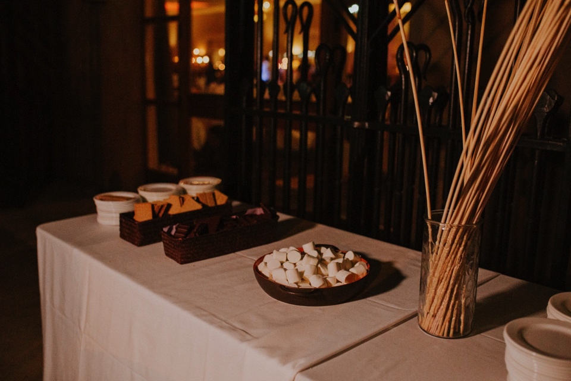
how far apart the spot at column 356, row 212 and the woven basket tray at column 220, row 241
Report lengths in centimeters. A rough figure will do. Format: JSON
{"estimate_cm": 72}
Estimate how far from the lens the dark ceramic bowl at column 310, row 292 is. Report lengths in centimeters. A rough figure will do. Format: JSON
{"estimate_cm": 179}
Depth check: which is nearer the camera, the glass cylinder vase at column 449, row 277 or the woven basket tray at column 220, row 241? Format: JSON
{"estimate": "glass cylinder vase"}
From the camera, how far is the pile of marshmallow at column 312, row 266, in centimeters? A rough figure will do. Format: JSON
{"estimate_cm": 184}
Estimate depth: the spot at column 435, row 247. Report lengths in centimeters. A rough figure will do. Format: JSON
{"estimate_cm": 166}
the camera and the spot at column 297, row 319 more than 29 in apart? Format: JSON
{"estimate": true}
